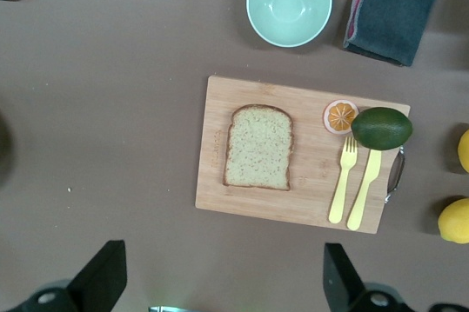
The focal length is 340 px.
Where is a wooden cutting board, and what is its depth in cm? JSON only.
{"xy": [304, 204], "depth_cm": 59.2}
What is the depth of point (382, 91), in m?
0.548
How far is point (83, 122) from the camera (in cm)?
59.0
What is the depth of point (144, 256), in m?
0.652
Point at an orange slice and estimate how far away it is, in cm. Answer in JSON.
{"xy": [339, 114], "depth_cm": 54.3}
